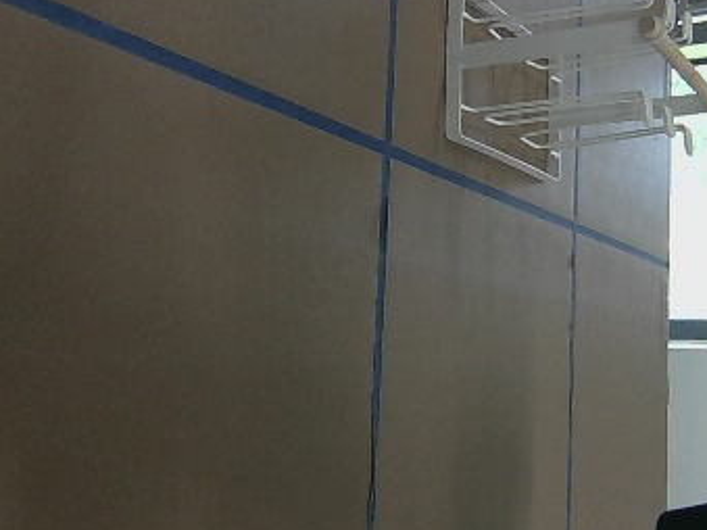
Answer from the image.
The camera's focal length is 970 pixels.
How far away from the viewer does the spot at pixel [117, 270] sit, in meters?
0.491 meters
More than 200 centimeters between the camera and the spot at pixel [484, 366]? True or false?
false
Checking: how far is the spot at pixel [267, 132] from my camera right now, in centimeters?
59.4 centimeters
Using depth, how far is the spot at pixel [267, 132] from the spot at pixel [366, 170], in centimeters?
11.2 centimeters
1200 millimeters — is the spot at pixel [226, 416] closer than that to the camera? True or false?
true
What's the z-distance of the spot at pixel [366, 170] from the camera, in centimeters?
68.8 centimeters
